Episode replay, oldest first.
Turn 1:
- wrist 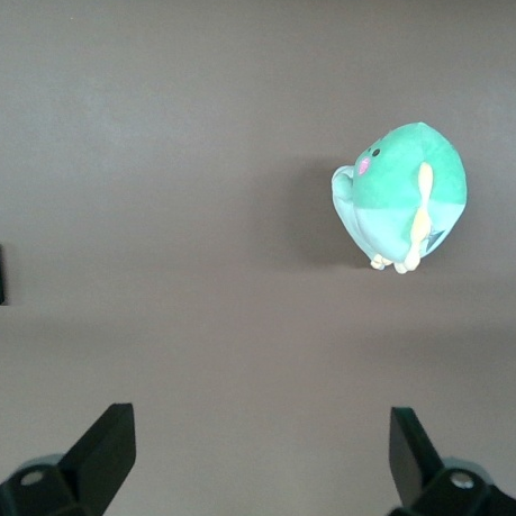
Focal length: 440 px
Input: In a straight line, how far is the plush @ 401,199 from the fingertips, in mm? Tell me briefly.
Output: Straight-line range from the fingertips to the plush @ 401,199: 259 millimeters.
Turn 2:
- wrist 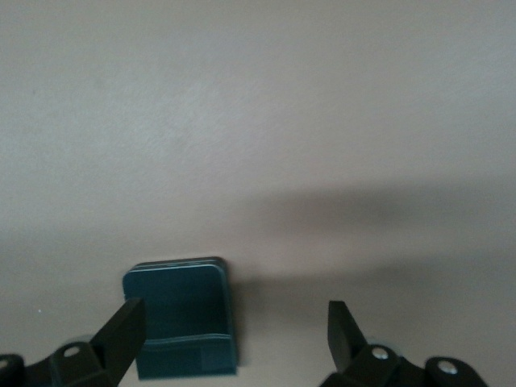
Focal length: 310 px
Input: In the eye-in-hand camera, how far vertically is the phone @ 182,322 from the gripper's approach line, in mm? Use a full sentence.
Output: From the hand camera's perspective, the phone @ 182,322 is offset from the gripper centerline by 33 millimeters down.
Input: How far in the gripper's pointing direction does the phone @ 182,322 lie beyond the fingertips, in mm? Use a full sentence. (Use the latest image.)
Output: Counting only the direction the gripper points, the phone @ 182,322 is ahead of the jaw tips by 47 millimeters.
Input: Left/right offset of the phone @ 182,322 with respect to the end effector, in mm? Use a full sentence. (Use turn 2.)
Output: The lateral shift required before the jaws line up with the phone @ 182,322 is 42 millimeters to the left.
